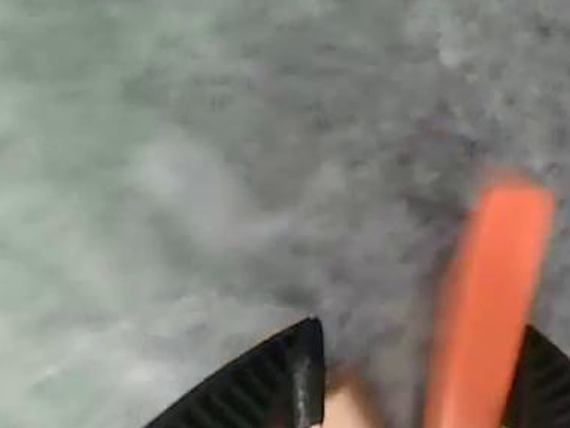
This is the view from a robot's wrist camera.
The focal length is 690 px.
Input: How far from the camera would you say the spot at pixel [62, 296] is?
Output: 13.5 cm
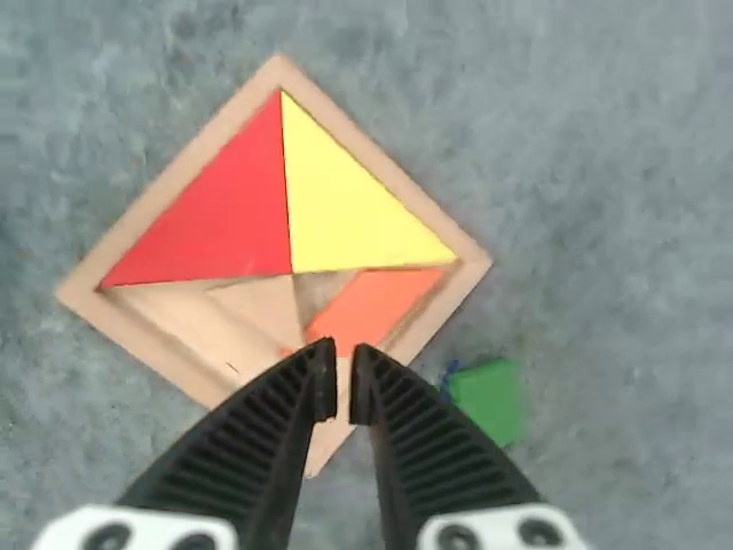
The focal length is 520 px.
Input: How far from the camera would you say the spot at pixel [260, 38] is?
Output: 20.9 cm
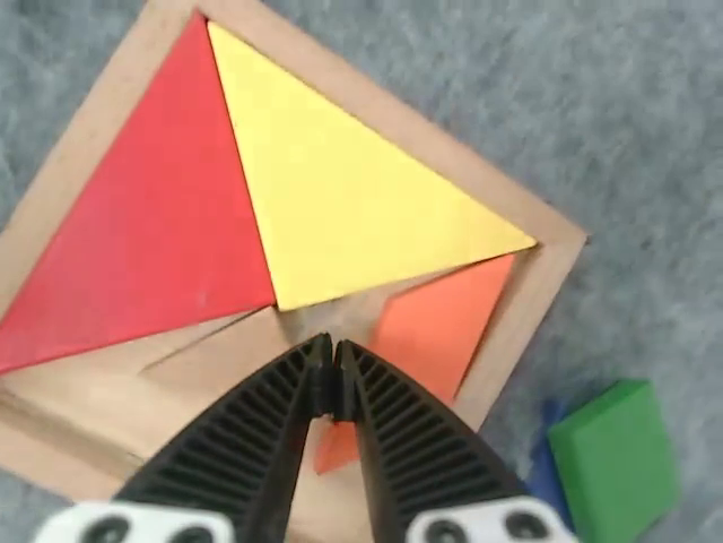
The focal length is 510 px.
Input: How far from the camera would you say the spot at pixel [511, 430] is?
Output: 14.7 cm
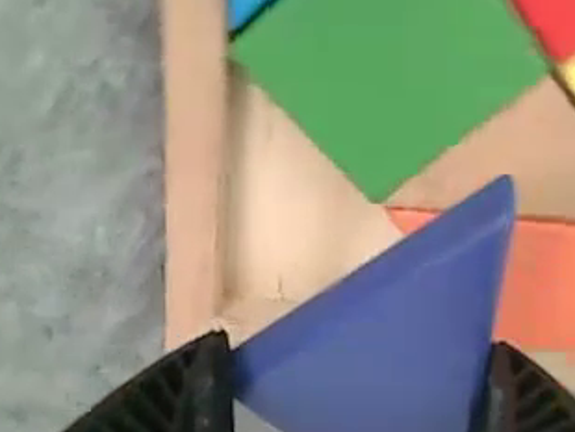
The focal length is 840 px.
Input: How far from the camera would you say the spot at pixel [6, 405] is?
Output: 17.8 cm
